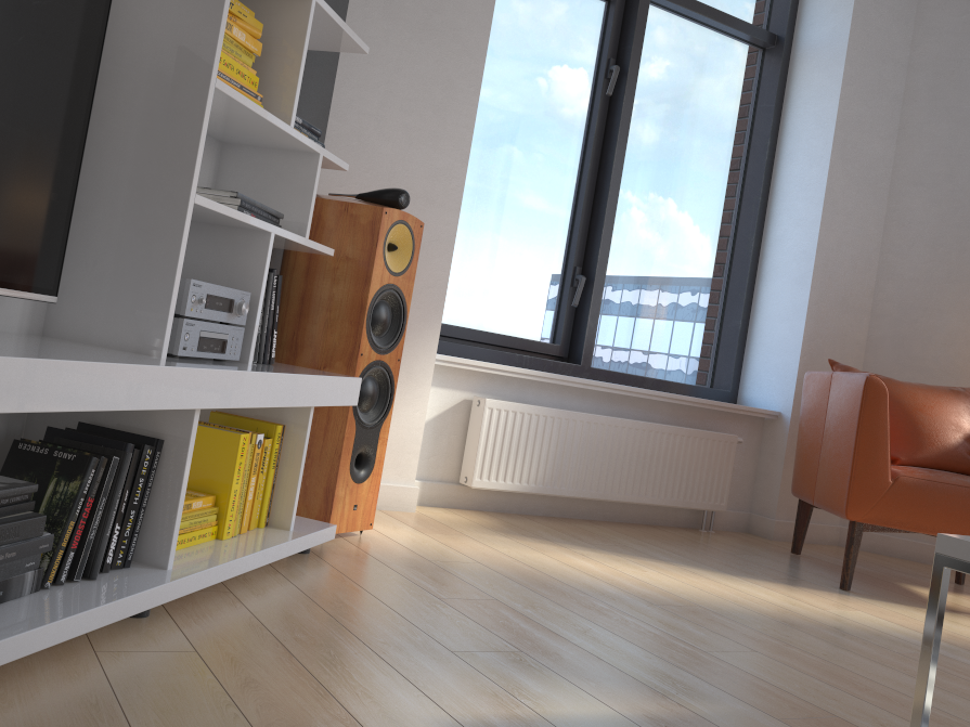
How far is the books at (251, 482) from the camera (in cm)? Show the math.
Edge pixels: (258, 431), (241, 533)
Real size ≈ 26.1 cm
Size in the image = √((258 − 241)² + (533 − 431)²) = 103 px
Focal length ≈ 960 px
Depth = focal length × real size / size in the image = 960 × 26.1 / 103 = 243.3 cm
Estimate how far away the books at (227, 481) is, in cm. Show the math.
Edge pixels: (240, 429), (218, 539)
Real size ≈ 27.8 cm
Size in the image = √((240 − 218)² + (539 − 429)²) = 112 px
Depth = focal length × real size / size in the image = 960 × 27.8 / 112 = 238.3 cm
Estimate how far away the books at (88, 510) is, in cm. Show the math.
Edge pixels: (62, 438), (64, 583)
Real size ≈ 27.3 cm
Size in the image = √((64 − 62)² + (583 − 438)²) = 145 px
Depth = focal length × real size / size in the image = 960 × 27.3 / 145 = 180.7 cm
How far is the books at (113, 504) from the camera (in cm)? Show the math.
Edge pixels: (68, 428), (91, 579)
Real size ≈ 29.3 cm
Size in the image = √((91 − 68)² + (579 − 428)²) = 153 px
Depth = focal length × real size / size in the image = 960 × 29.3 / 153 = 183.8 cm
